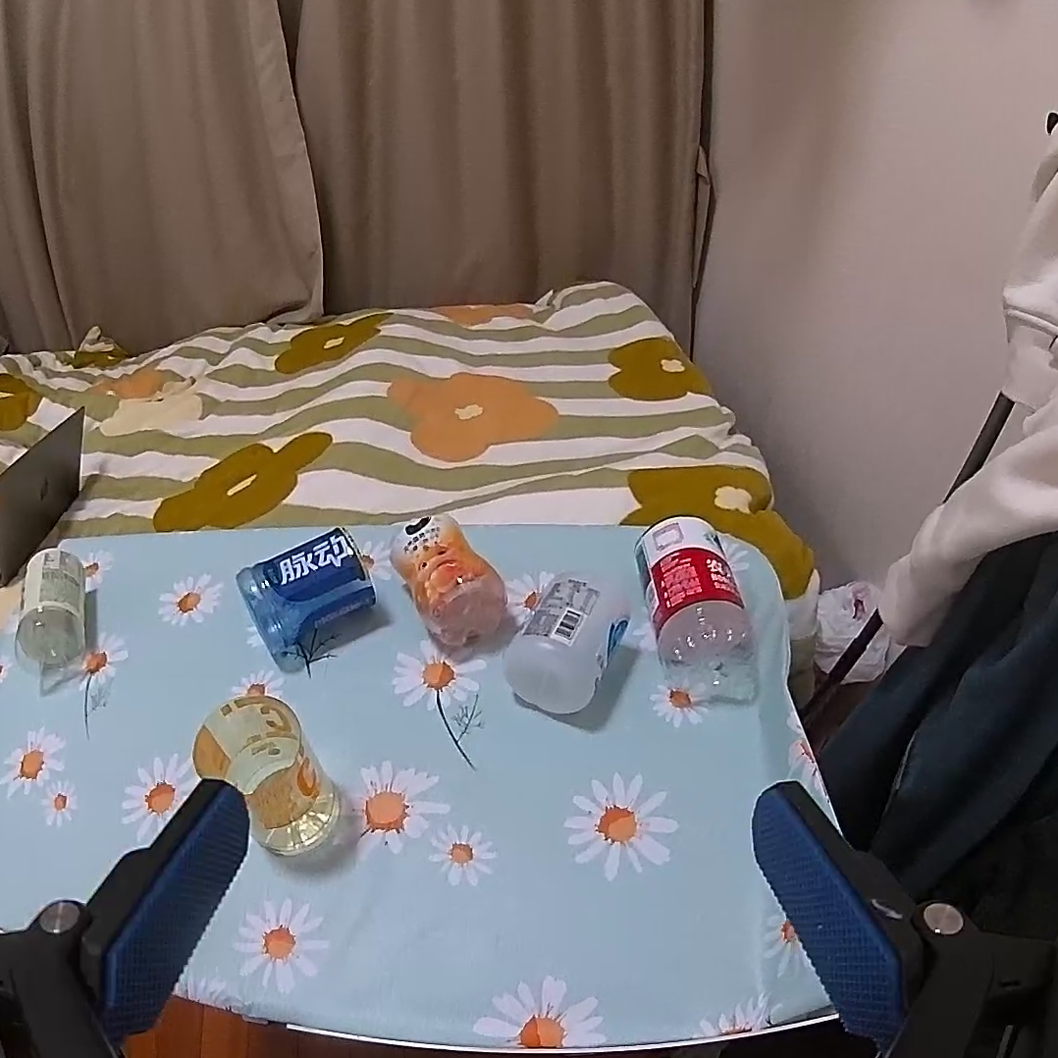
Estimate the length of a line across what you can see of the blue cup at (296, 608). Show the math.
True span ≈ 8.6 cm
Edge pixels: (256, 626), (370, 577)
Span in pixels = √((370 − 256)² + (626 − 577)²) = 124 px
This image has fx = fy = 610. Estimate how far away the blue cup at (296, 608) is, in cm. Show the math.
Depth = focal length × true span ÷ span in pixels = 610 × 8.6 ÷ 124 = 42.3 cm
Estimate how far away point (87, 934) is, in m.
0.063
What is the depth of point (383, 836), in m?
0.328
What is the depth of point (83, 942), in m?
0.061
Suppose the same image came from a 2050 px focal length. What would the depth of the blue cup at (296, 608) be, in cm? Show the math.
Depth = focal length × true span ÷ span in pixels = 2050 × 8.6 ÷ 124 = 142.2 cm
